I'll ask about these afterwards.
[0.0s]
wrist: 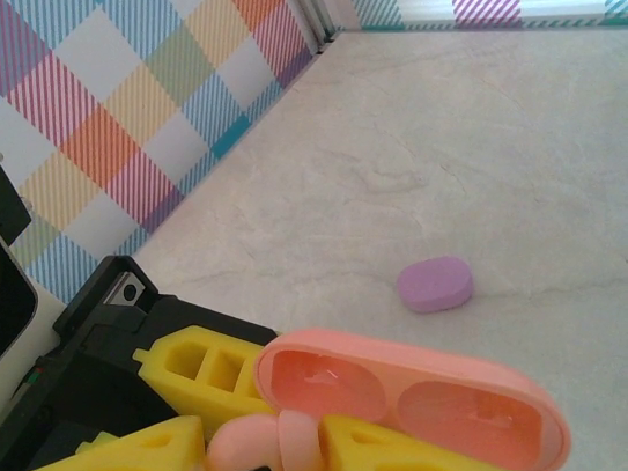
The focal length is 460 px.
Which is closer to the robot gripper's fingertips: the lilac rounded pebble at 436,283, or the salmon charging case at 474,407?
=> The salmon charging case
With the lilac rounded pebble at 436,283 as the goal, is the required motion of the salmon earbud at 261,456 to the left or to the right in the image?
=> Right
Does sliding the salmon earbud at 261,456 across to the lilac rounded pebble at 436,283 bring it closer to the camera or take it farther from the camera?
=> Farther
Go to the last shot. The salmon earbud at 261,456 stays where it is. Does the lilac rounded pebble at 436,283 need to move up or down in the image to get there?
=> Down
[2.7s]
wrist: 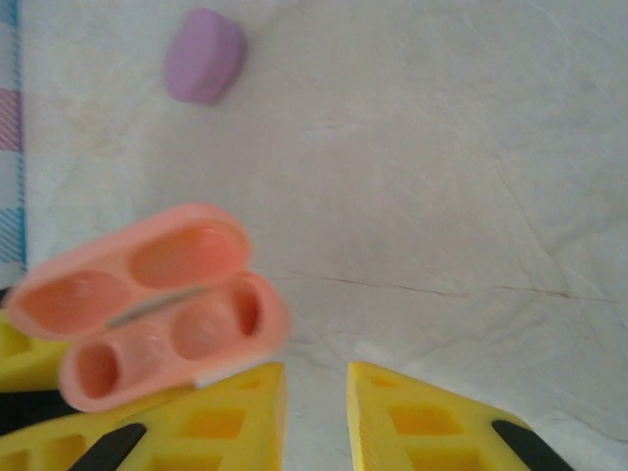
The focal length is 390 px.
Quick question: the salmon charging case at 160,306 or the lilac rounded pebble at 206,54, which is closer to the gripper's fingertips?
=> The salmon charging case
